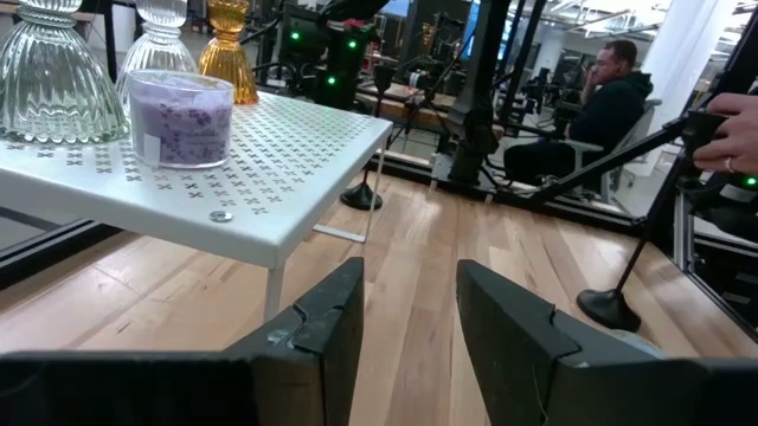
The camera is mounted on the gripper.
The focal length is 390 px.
Prompt: Determine the vertical component, in the gripper camera image, of the purple candle jar's offset from the gripper's pointing line. [centimetres]
Response: 4.3 up

Prompt: The purple candle jar, left or right of the fingertips, and how much? [centimetres]
Response: 11.9 to the left

Prompt: Tool tip moves 6 cm along its heading. Still short of the purple candle jar afterwards?
Response: Yep.

